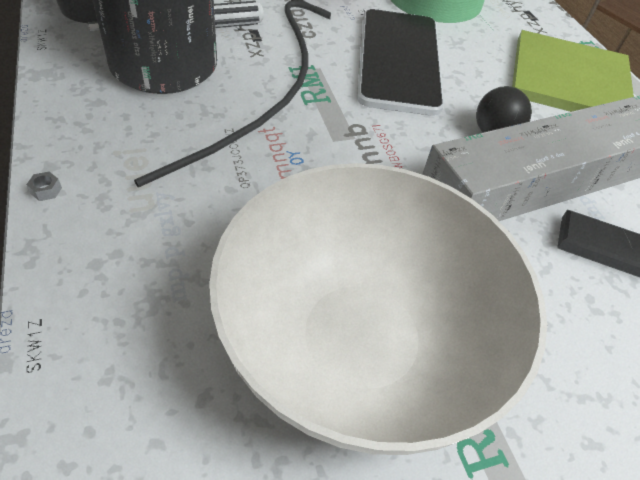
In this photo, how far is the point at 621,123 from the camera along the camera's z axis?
1.233 feet

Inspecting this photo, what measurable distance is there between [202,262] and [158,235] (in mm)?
34

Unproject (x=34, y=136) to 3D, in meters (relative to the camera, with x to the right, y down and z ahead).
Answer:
(-0.196, -0.071, 0.367)

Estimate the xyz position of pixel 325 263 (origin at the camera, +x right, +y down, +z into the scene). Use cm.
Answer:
(0.3, 1.4, 31.1)

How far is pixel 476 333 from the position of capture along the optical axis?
28.0 centimetres

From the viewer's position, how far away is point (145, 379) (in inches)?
10.50

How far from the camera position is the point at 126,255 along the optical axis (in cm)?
31.2

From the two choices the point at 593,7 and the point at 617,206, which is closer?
the point at 617,206

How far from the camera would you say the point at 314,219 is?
30.6 centimetres

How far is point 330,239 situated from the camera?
1.023 ft

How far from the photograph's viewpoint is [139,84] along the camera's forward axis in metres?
0.396

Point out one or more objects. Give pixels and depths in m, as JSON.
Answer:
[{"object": "tile", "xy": [569, 73], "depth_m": 0.465}, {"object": "nut", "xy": [43, 181], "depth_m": 0.337}]

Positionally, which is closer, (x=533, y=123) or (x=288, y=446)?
(x=288, y=446)

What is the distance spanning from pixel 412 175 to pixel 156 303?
158mm

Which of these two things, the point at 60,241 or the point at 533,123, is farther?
the point at 533,123

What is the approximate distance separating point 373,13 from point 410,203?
273mm

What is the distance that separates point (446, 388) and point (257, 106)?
0.834ft

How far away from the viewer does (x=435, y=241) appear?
30.6cm
